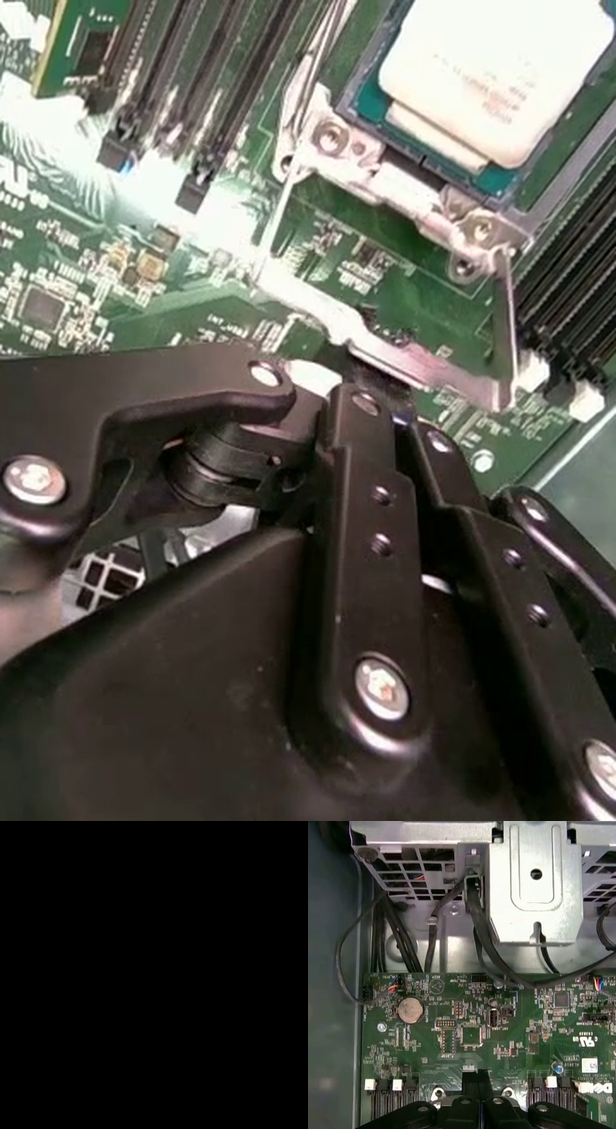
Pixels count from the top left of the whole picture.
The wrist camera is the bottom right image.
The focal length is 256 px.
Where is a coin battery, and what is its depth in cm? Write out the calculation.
Pixel: (410, 1008)
Endpoints: (401, 1000), (420, 1019)
Apparent size = √((420 − 401)² + (1019 − 1000)²) = 27 px
Actual size ≈ 2.1 cm
Depth = focal length × actual size / apparent size = 256 × 2.1 / 27 = 19.9 cm
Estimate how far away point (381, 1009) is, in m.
0.207
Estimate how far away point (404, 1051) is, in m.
0.205
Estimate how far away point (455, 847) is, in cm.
13.6
